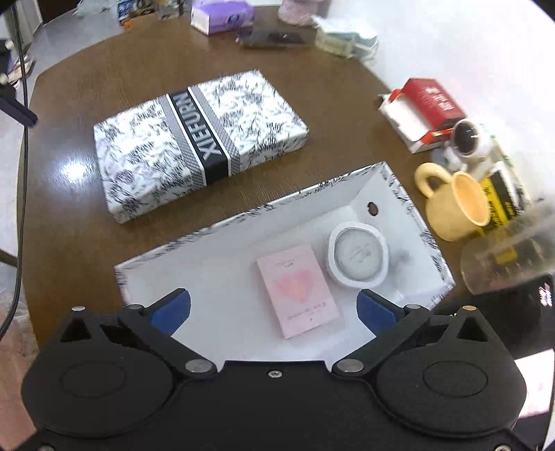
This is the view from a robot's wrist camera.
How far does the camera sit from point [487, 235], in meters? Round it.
About 0.31m.
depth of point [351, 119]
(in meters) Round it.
About 0.42m.
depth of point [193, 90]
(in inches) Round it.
About 13in.
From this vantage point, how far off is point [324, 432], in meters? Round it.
About 0.04m.
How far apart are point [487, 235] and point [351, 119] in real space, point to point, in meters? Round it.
About 0.31m.
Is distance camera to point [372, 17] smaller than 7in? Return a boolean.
False
